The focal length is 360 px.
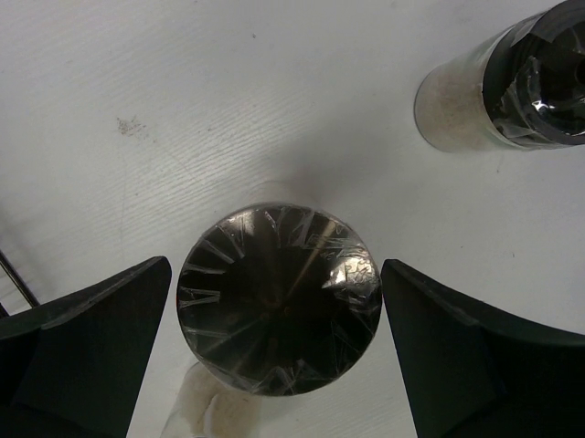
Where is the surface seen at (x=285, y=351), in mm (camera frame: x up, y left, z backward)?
(-41, 1, -116)

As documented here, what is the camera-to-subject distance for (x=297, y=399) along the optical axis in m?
0.293

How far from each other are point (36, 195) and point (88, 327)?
0.213 metres

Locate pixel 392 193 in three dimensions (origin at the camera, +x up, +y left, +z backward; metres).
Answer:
(0.023, -0.077, -0.265)

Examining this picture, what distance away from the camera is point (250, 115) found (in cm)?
25.1

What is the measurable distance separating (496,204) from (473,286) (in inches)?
2.60

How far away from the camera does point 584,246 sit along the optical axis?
0.920 feet

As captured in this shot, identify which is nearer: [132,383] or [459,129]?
[132,383]

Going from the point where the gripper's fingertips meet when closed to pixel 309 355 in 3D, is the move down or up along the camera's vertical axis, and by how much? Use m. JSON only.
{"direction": "down", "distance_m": 0.026}

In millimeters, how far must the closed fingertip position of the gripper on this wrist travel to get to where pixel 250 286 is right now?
37

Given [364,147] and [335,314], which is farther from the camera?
[364,147]

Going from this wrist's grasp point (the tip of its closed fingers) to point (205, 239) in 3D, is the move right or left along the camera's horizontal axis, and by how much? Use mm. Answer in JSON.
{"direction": "left", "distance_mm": 21}

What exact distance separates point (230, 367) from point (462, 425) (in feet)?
0.226

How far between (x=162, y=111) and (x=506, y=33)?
20.7 cm

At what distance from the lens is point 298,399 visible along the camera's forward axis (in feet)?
0.960

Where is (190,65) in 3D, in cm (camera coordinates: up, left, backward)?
(10.9, 6.7, -24.3)

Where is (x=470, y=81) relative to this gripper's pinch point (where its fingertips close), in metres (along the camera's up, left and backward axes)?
(0.090, -0.099, -0.032)

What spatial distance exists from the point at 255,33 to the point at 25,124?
171 millimetres

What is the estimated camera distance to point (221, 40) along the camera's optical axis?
24.1 cm

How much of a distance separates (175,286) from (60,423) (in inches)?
7.50

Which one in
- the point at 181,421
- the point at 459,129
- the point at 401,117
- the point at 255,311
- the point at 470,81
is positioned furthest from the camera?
the point at 401,117

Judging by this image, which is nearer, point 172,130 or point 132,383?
point 132,383

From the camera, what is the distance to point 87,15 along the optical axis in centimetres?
23.4

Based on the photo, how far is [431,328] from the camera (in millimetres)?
97

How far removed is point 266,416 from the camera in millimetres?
294

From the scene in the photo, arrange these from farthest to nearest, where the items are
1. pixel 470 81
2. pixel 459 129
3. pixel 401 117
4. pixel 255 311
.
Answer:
pixel 401 117 > pixel 459 129 > pixel 470 81 > pixel 255 311

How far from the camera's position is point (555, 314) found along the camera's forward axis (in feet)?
0.950
